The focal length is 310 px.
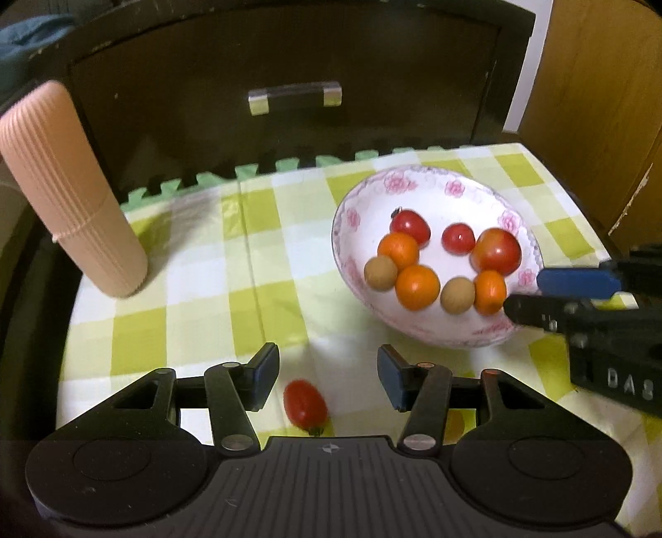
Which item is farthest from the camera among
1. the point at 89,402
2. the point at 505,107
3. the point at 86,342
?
the point at 505,107

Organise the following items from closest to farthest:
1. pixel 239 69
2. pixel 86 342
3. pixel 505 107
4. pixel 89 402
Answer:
pixel 89 402 < pixel 86 342 < pixel 239 69 < pixel 505 107

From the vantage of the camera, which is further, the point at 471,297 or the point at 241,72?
the point at 241,72

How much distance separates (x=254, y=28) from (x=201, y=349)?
280mm

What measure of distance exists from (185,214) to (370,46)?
0.833ft

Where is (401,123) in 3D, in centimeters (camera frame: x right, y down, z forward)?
(8.2, -18.1, 32.0)

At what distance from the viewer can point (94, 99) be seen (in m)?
0.205

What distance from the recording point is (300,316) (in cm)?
23.5

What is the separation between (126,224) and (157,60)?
160 mm

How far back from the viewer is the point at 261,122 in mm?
289

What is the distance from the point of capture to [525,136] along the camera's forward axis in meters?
0.754

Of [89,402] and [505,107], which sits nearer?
[89,402]

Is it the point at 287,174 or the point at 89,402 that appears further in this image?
the point at 287,174

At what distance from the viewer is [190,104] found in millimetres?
251

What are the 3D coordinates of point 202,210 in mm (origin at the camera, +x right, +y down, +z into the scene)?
(-131, -71, 292)

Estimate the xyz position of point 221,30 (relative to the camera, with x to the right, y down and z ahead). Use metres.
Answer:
(-0.098, -0.224, 0.196)

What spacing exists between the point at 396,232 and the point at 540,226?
194mm

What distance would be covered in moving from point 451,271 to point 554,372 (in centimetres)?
13.0

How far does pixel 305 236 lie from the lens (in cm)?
27.7

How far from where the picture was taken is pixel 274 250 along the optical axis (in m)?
0.268

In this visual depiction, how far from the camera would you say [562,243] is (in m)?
0.275

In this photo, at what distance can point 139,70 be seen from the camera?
0.202m

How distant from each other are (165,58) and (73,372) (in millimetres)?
295
